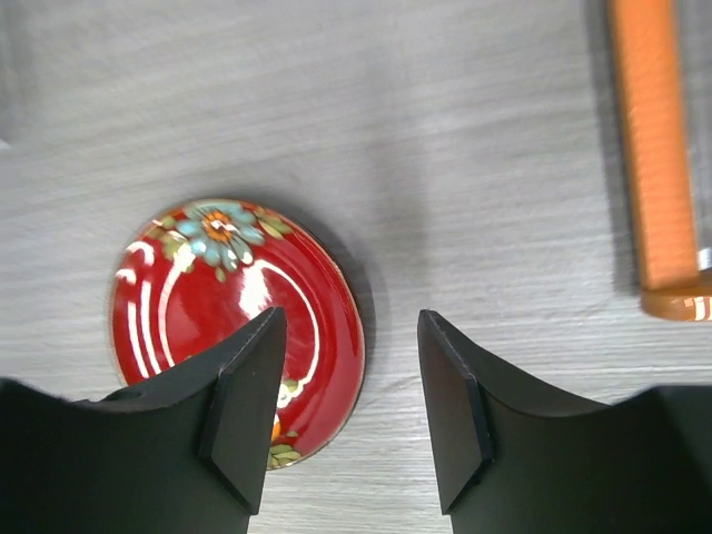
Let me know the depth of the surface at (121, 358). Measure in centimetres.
26
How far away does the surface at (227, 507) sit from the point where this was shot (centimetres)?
9
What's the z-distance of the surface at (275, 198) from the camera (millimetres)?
243
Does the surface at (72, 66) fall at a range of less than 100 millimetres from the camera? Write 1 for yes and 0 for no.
0
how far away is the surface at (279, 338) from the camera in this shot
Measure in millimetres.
138
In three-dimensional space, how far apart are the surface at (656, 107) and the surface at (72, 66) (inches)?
12
